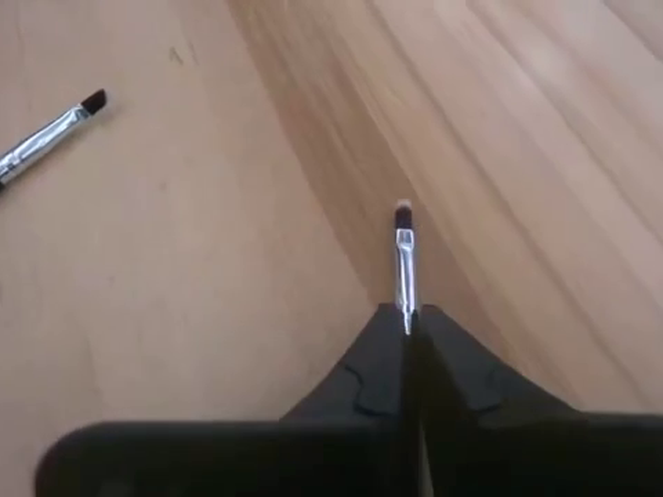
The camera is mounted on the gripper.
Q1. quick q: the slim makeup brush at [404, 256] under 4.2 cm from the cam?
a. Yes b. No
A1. b

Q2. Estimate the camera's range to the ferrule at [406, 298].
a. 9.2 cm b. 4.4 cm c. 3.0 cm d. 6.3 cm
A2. a

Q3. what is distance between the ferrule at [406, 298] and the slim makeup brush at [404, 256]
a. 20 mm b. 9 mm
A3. b

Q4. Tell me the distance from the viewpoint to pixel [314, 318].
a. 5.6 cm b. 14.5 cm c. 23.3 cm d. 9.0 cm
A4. d

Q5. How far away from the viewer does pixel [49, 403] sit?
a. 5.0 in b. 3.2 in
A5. b

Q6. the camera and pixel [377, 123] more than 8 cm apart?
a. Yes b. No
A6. a

